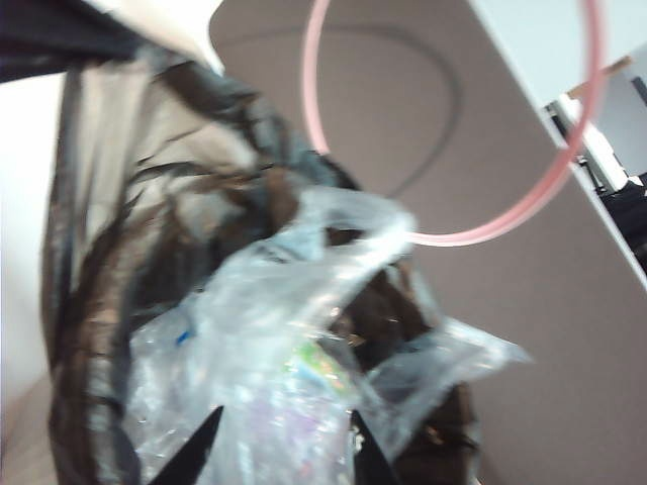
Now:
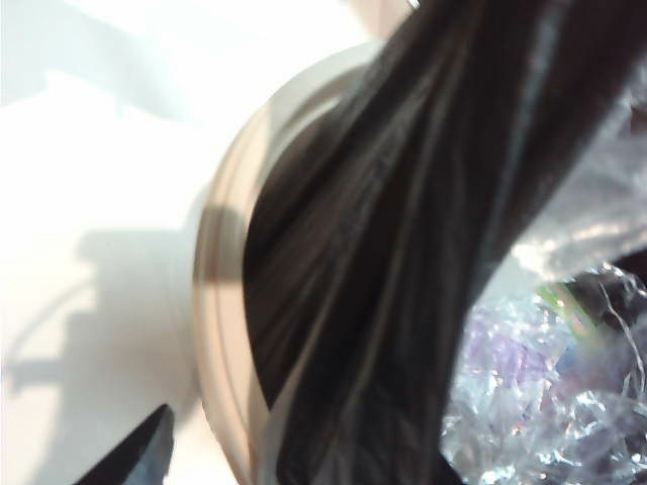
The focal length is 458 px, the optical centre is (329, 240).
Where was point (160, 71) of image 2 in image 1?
out of view
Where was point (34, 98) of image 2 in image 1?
out of view
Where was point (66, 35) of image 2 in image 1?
out of view
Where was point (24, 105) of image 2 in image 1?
out of view
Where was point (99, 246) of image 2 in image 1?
out of view
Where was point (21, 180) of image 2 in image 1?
out of view
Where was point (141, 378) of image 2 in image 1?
out of view
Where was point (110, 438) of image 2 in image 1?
out of view
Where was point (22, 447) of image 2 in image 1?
out of view
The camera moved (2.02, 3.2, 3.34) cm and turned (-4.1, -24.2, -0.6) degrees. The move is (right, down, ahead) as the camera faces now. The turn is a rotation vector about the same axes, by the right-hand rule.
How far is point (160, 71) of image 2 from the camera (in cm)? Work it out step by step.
Same point in image 1: out of view, so can't triangulate
Estimated depth ≈ 45.8 cm
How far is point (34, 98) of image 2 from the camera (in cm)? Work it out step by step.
Same point in image 1: out of view, so can't triangulate
Estimated depth ≈ 40.2 cm
